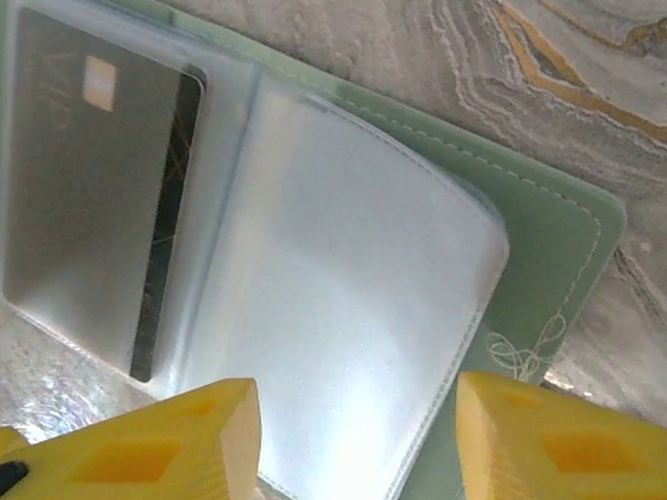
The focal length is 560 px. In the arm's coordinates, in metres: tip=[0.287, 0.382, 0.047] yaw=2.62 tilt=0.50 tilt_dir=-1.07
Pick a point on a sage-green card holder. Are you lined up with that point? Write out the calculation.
Sage-green card holder: pixel (565, 224)
Spot straight below the gripper: (404, 345)
Error right in the image ≈ 0.029 m
Error up in the image ≈ 0.026 m
Image right, in the arm's axes = (cos(yaw), sin(yaw)) = (cos(2.62), sin(2.62)) = (-0.867, 0.498)
Image up, in the arm's axes = (-sin(yaw), cos(yaw)) = (-0.498, -0.867)
Move = error right · image right + error up · image up = 0.029 · (-0.867, 0.498) + 0.026 · (-0.498, -0.867) = (-0.038, -0.008) m
New position = tip + move = (0.287, 0.382) + (-0.038, -0.008) = (0.249, 0.374) m
Length of the move = √((-0.038)² + (-0.008)²) = 0.039 m
Lined up (within 0.02 m)? 0.039 ≥ 0.02, so no
